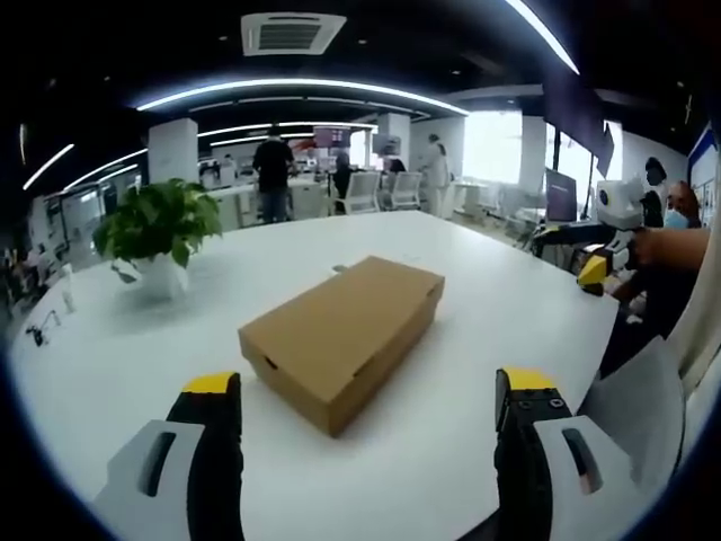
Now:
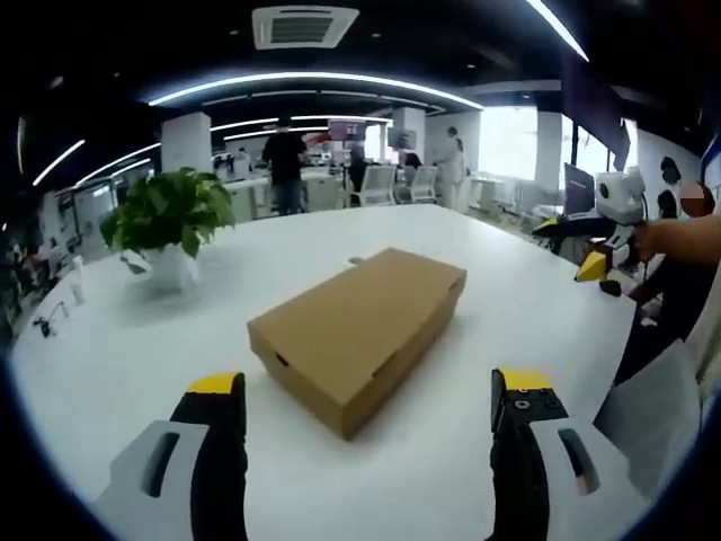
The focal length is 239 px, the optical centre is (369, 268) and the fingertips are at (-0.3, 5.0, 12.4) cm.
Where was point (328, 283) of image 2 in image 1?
[312, 291]
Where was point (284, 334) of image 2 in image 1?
[272, 340]
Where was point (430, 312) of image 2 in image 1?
[409, 317]
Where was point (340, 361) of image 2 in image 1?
[324, 364]
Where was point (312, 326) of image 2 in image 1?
[298, 332]
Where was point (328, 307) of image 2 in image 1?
[312, 314]
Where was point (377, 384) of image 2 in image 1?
[358, 385]
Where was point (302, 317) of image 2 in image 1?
[288, 323]
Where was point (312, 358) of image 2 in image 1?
[299, 363]
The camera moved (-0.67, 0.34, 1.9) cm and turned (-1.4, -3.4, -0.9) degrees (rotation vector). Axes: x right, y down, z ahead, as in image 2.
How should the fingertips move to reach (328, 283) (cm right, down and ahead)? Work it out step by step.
Match in image 1: (312, 291)
Lens distortion: small
Corrected for the turn = (312, 291) rotated by (1.4, 3.4, 0.9) degrees = (327, 284)
Parallax in x = 327 - 328 = -1 px, too small to triangulate
Depth by eye: about 33.0 cm
Right of the camera = (x - centre x) * depth / focal length = (328 - 369) * 33.0 / 239 = -5.7 cm
Down from the camera = (y - centre y) * depth / focal length = (283 - 268) * 33.0 / 239 = 2.1 cm
Offset = (right, down, depth) - fingertips = (-5.7, 2.1, 33.0) - (-0.3, 5.0, 12.4) = (-5.4, -2.9, 20.6) cm
Between the fingers? no
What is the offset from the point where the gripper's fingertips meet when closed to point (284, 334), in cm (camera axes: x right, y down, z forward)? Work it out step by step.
Match in image 1: (272, 340)
Lens distortion: small
Corrected for the turn = (272, 340) rotated by (1.4, 3.4, 0.9) degrees = (288, 331)
Parallax in x = 288 - 284 = 4 px, too small to triangulate
Depth by eye: about 23.4 cm
Right of the camera: about -8.9 cm
Down from the camera: about 6.9 cm
Offset = (right, down, depth) - fingertips = (-8.9, 6.9, 23.4) - (-0.3, 5.0, 12.4) = (-8.6, 1.9, 11.0) cm
Between the fingers? no
